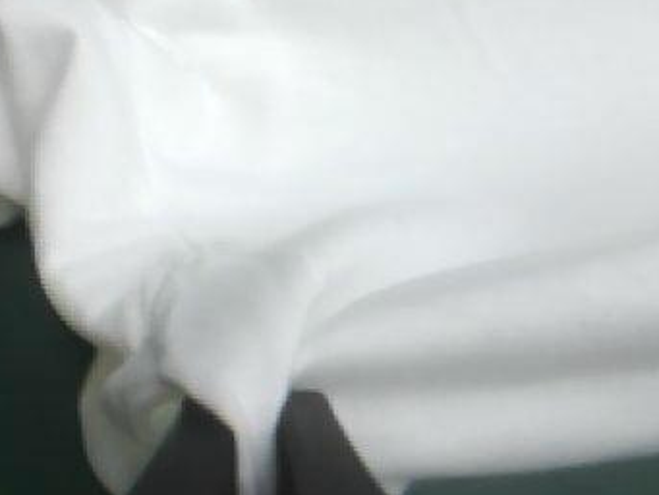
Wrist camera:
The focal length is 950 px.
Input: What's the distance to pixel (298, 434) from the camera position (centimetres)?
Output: Close to 10.2 centimetres.
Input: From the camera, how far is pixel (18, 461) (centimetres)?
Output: It's roughly 25.1 centimetres from the lens.
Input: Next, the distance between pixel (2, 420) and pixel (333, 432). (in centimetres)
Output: The distance is about 17.4 centimetres.
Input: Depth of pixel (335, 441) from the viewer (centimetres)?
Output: It's roughly 10.2 centimetres from the lens.
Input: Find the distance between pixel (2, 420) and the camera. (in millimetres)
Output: Somewhere near 252 millimetres.
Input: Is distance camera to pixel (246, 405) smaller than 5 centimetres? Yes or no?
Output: no
